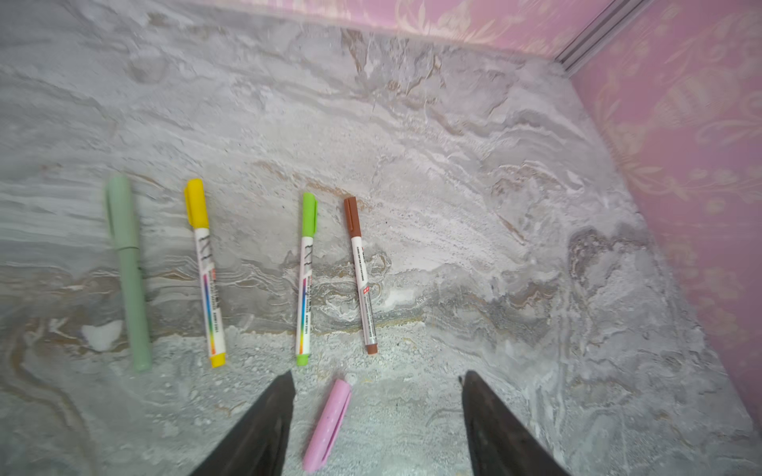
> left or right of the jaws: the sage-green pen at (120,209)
left
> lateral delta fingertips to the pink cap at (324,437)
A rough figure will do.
left 4 centimetres
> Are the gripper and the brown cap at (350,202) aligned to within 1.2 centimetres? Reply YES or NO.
NO
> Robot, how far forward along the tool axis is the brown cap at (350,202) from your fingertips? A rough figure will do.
19 centimetres
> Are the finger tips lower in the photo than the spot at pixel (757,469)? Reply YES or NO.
NO
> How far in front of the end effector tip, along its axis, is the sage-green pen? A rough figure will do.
13 centimetres
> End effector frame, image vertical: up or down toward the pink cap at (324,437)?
down
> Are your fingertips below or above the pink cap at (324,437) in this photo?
above
